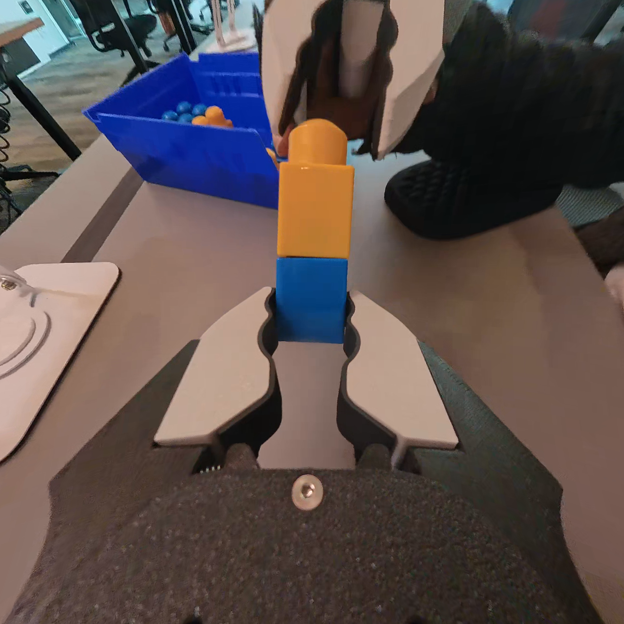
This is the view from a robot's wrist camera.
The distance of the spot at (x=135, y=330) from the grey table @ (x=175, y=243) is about 127 millimeters.
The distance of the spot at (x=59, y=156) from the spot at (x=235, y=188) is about 2981 millimeters.
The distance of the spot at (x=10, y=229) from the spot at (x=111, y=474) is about 575 millimeters.
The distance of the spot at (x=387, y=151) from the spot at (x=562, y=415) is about 216 millimeters.
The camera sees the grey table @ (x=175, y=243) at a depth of 340 millimeters.
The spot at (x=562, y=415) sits 187 millimeters from the camera.
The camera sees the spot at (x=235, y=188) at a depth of 346 millimeters.
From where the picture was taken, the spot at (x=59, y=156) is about 2208 millimeters away.
